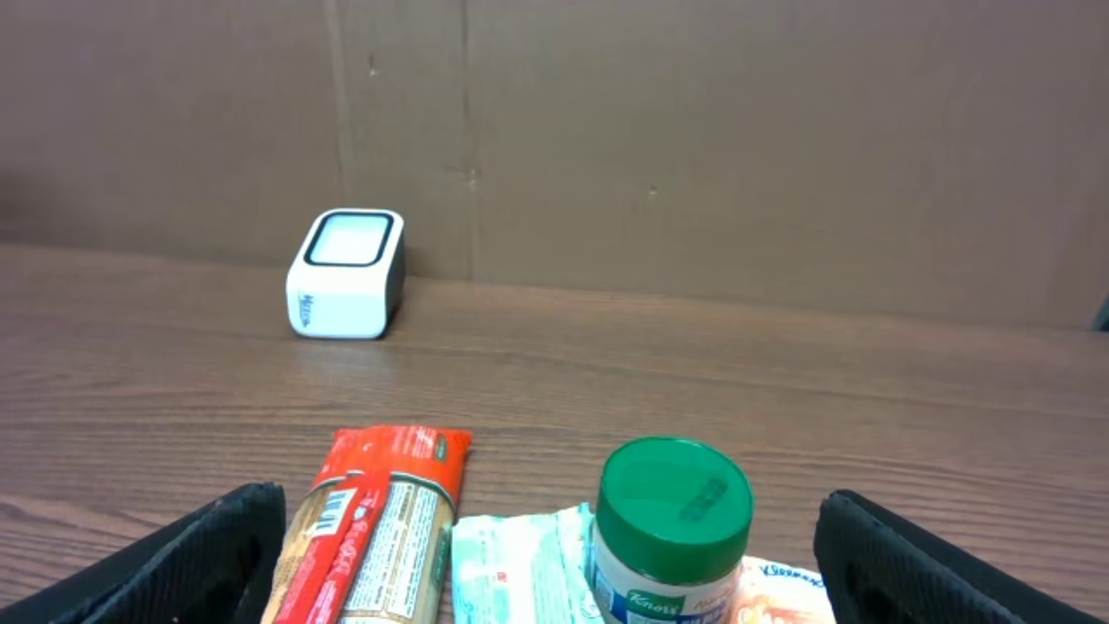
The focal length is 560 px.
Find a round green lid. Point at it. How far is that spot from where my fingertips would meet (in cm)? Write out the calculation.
Where the fingertips would meet: at (548, 516), depth ≈ 9.5 cm
Round green lid: at (676, 501), depth ≈ 23.2 cm
Forward = object depth - fingertip depth = 23.2 - 9.5 = 13.7 cm
Right of the fingertips ≈ 5.3 cm
Down from the fingertips ≈ 4.5 cm
Distance = sqrt(forward^2 + right^2 + down^2) = sqrt(13.7^2 + 5.3^2 + 4.5^2) = 15.4 cm
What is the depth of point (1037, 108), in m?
0.49
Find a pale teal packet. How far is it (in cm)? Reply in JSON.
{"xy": [517, 555], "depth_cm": 27.7}
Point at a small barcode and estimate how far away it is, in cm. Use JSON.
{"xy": [340, 496], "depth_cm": 28.8}
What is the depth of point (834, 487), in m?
0.35
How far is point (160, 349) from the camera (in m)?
0.49
